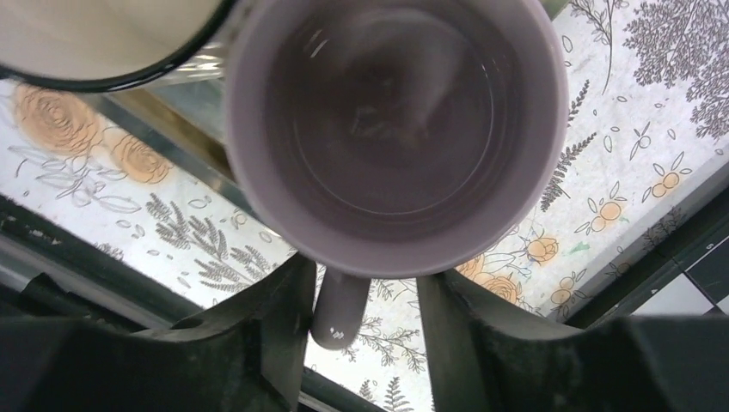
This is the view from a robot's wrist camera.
depth of the spot at (364,152)
A. 2 cm B. 7 cm C. 4 cm D. 12 cm
Answer:
D. 12 cm
Which is closer to the camera if you compare the spot at (631,197) and the spot at (173,39)?
A. the spot at (173,39) B. the spot at (631,197)
Answer:
A. the spot at (173,39)
Determine whether the spot at (230,93) is positioned farther from the camera than the spot at (39,264).
A. No B. Yes
Answer:
A. No
How far is the spot at (607,154) from where the picture was taken?
A. 138 cm B. 73 cm C. 20 cm D. 38 cm
Answer:
C. 20 cm
Would you say the spot at (692,203) lies more than 10 cm from where the camera is?
A. No B. Yes
Answer:
B. Yes
